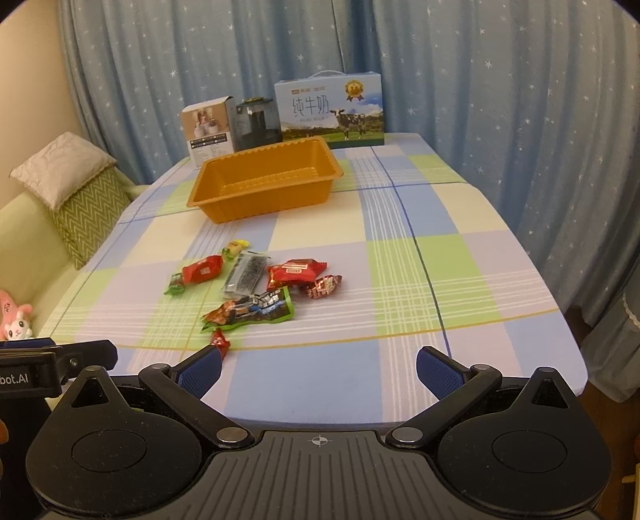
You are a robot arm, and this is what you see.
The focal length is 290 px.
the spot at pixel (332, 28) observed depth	0.66 m
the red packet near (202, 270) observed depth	0.39 m
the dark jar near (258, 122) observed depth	0.71 m
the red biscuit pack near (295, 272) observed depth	0.35 m
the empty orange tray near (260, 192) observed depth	0.48 m
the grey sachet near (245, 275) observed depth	0.37 m
